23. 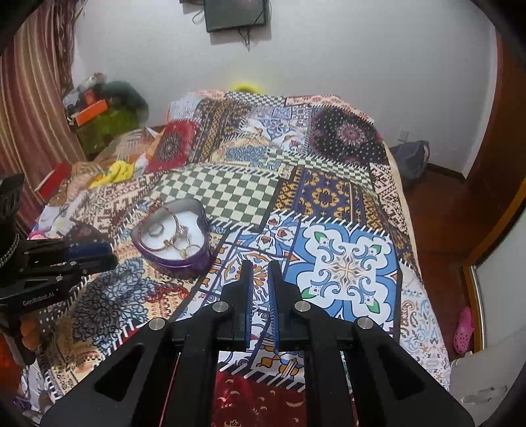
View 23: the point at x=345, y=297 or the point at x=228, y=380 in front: point at x=228, y=380
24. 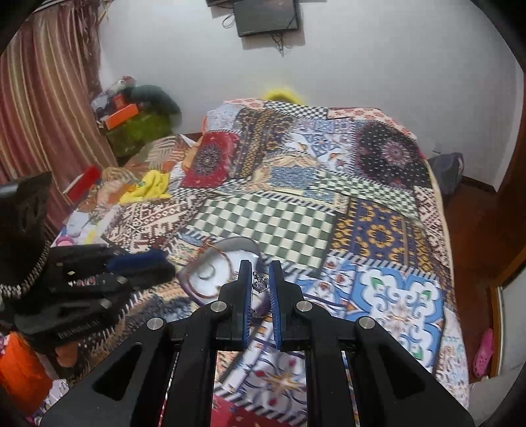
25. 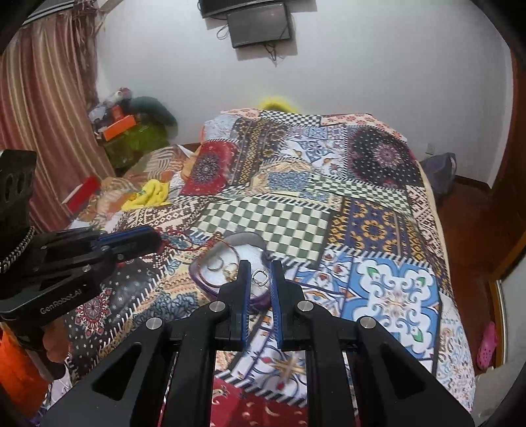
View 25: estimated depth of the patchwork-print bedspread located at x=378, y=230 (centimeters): 28
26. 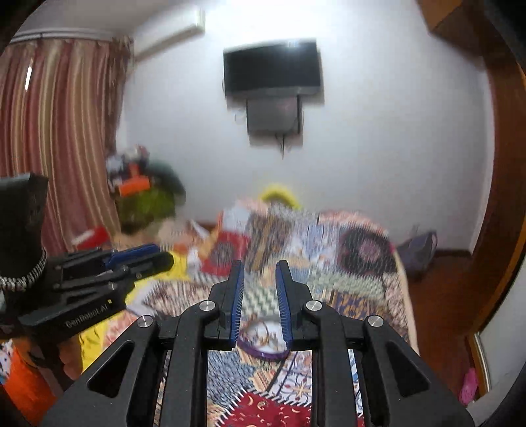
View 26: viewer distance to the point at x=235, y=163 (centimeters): 166
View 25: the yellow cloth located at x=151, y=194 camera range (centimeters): 64
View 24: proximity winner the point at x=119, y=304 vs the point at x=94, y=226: point at x=119, y=304
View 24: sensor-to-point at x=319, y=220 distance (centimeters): 28
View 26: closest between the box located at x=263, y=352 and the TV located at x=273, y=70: box
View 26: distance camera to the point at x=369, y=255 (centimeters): 68
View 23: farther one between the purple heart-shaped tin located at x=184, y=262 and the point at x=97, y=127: point at x=97, y=127
